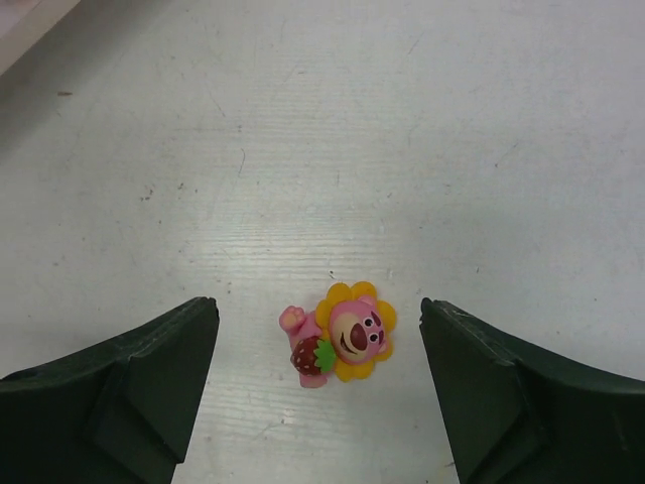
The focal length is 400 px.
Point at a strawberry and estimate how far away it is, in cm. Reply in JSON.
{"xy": [314, 355], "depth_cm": 21.4}
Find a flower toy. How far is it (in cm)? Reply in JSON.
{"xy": [341, 338], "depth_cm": 21.8}
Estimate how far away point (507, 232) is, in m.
0.24
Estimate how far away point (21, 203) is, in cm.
29.2
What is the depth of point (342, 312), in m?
0.22
